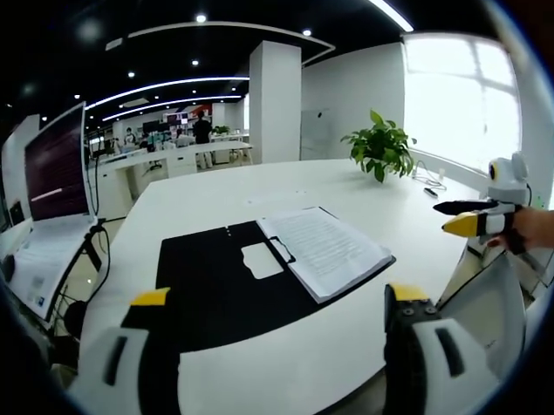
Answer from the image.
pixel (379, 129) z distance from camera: 75.6 cm
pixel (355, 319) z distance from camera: 22.9 cm
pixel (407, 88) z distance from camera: 161.6 cm
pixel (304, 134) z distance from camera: 366.5 cm
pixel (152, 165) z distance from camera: 451.3 cm
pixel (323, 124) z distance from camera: 321.8 cm
